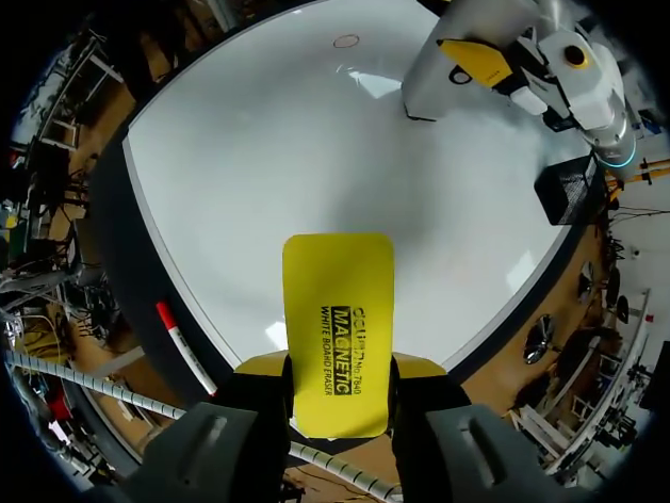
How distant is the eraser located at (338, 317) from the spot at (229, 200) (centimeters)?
19.2
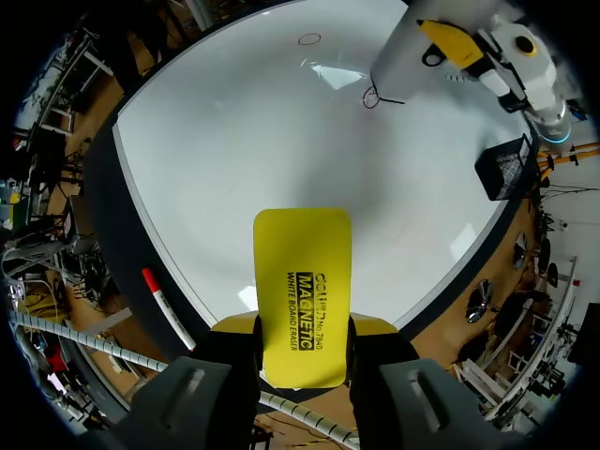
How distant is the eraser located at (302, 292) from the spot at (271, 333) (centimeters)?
2.7
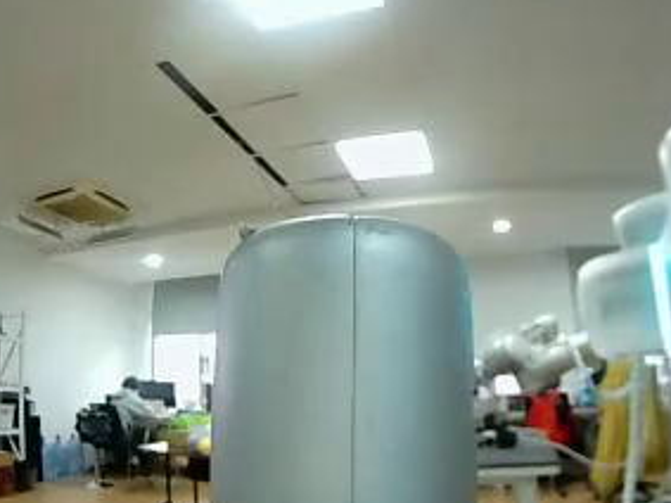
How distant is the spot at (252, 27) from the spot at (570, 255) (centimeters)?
390.2
